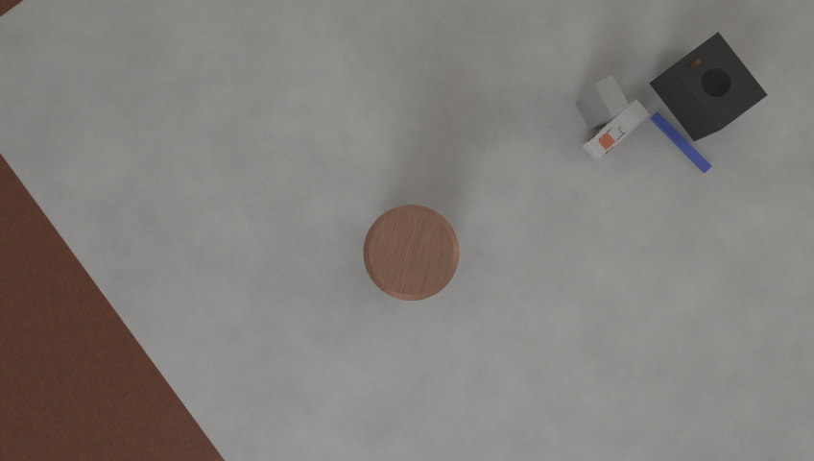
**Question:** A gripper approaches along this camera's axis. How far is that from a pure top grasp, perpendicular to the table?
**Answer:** 4 degrees.

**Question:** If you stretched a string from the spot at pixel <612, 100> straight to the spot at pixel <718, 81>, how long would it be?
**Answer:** 10 cm.

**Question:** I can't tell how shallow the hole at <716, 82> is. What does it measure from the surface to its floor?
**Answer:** 1 cm.

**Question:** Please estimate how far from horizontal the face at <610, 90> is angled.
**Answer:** 0 degrees.

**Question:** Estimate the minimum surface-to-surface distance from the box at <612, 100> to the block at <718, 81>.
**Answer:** 5 cm.

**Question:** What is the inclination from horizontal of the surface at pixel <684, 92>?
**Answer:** 90 degrees.

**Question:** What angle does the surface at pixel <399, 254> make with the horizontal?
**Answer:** 0 degrees.

